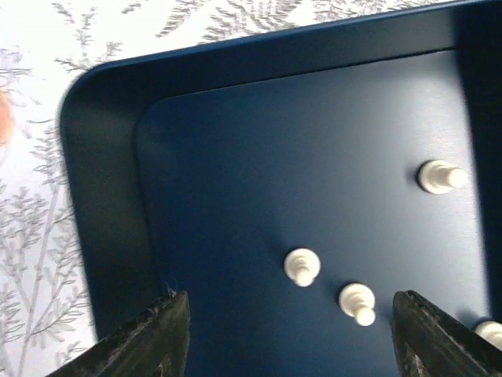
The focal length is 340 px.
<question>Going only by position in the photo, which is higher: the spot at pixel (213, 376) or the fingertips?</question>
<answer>The fingertips.</answer>
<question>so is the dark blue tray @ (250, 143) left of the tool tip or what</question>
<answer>Yes.</answer>
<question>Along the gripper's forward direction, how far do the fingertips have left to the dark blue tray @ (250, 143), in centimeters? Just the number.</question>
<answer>8.2</answer>
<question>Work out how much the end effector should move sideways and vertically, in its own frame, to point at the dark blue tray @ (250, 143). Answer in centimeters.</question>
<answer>left by 1.8, up by 2.3</answer>
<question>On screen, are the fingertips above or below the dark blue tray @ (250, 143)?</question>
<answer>Below.</answer>
